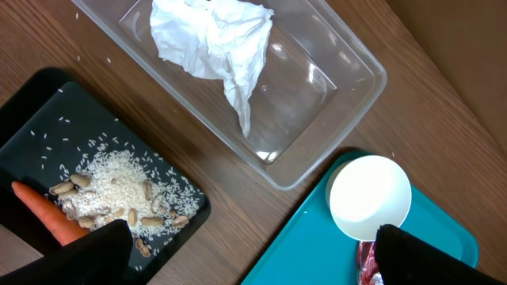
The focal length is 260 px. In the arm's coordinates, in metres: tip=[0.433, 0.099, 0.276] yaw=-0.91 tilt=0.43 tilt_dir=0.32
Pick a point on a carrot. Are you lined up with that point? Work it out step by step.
Carrot: pixel (66, 229)
Spot straight below the gripper: (224, 156)
Offset right in the image ≈ -0.202 m
Offset up in the image ≈ -0.092 m
Image right, in the arm's axes = (cos(yaw), sin(yaw)) = (cos(-0.91), sin(-0.91)) = (0.614, -0.790)
Image up, in the arm's axes = (-sin(yaw), cos(yaw)) = (0.790, 0.614)
Move = offset right × image right + offset up × image up = -0.202 × (0.614, -0.790) + (-0.092) × (0.790, 0.614) = (-0.197, 0.103) m
Target = tip + move = (0.433, 0.099) + (-0.197, 0.103) = (0.236, 0.202) m
Length of the move = √((-0.197)² + 0.103²) = 0.222 m
Lined up (within 0.02 m)? 0.222 ≥ 0.02, so no
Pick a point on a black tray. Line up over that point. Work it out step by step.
Black tray: pixel (51, 98)
Spot straight below the gripper: (224, 156)
Offset right in the image ≈ -0.228 m
Offset up in the image ≈ 0.077 m
Image right, in the arm's axes = (cos(yaw), sin(yaw)) = (cos(-0.91), sin(-0.91)) = (0.614, -0.790)
Image up, in the arm's axes = (-sin(yaw), cos(yaw)) = (0.790, 0.614)
Move = offset right × image right + offset up × image up = -0.228 × (0.614, -0.790) + 0.077 × (0.790, 0.614) = (-0.079, 0.227) m
Target = tip + move = (0.433, 0.099) + (-0.079, 0.227) = (0.354, 0.326) m
Length of the move = √((-0.079)² + 0.227²) = 0.240 m
Already lined up (within 0.02 m)? 0.240 ≥ 0.02, so no
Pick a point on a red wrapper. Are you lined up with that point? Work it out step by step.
Red wrapper: pixel (365, 250)
Spot straight below the gripper: (224, 156)
Offset right in the image ≈ 0.213 m
Offset up in the image ≈ -0.142 m
Image right, in the arm's axes = (cos(yaw), sin(yaw)) = (cos(-0.91), sin(-0.91)) = (0.614, -0.790)
Image up, in the arm's axes = (-sin(yaw), cos(yaw)) = (0.790, 0.614)
Move = offset right × image right + offset up × image up = 0.213 × (0.614, -0.790) + (-0.142) × (0.790, 0.614) = (0.019, -0.255) m
Target = tip + move = (0.433, 0.099) + (0.019, -0.255) = (0.452, -0.156) m
Length of the move = √(0.019² + (-0.255)²) = 0.256 m
Lined up (within 0.02 m)? 0.256 ≥ 0.02, so no
